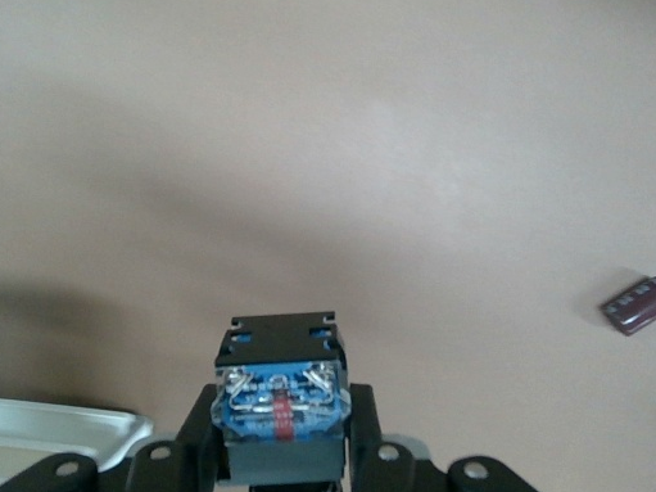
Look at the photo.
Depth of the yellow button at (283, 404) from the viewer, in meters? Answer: Looks like 0.129m.
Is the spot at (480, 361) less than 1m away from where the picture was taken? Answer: Yep
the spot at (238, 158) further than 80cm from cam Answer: Nope
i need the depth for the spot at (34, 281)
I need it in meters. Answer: Close to 0.481m.
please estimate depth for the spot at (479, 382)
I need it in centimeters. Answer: Maybe 46.0cm.
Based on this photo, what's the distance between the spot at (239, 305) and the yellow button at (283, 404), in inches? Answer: I get 13.6in.
